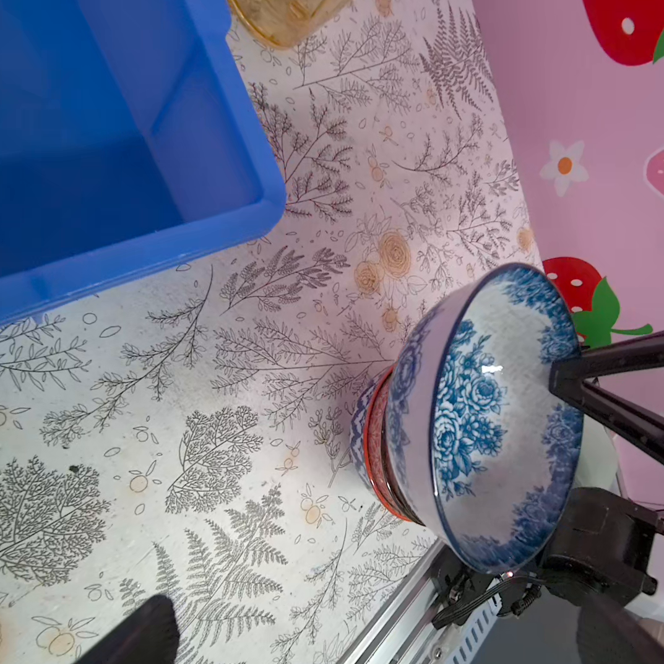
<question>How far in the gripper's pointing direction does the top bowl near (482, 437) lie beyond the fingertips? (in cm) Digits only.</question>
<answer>12.4</answer>
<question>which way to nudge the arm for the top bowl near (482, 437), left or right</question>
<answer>right</answer>
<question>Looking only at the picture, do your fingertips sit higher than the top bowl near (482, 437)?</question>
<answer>no</answer>
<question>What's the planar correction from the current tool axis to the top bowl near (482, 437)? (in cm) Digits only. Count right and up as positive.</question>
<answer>[5.7, -3.8]</answer>
